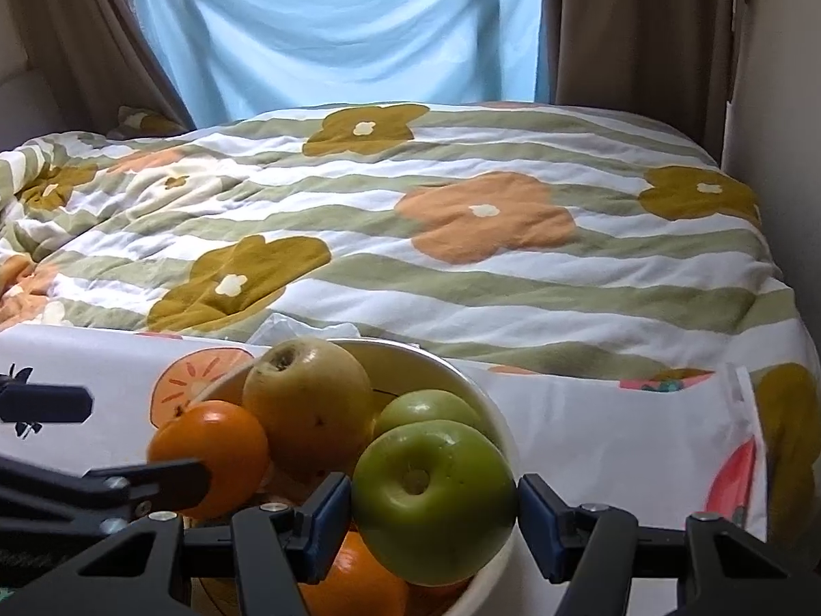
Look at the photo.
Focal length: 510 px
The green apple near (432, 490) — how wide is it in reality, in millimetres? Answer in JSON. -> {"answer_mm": 44}
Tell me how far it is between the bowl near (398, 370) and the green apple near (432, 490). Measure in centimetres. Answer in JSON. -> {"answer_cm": 17.5}
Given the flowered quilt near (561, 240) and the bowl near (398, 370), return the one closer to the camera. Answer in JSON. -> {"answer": "bowl"}
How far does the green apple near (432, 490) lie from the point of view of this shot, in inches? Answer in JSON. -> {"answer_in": 5.0}
